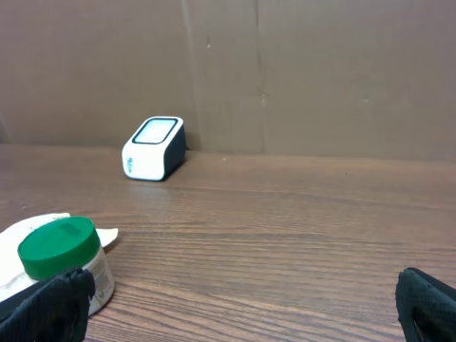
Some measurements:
distance from camera to the wooden table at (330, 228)? (Unit: inches) Leave out the unit.
16.2

distance from camera to the white scanner? (Unit: inches) Leave out the unit.
21.9

distance from camera to the green-lidded jar? (Unit: inches) Leave out the unit.
10.7

width of the white scanner? (Unit: inches) Leave out the unit.
4.7

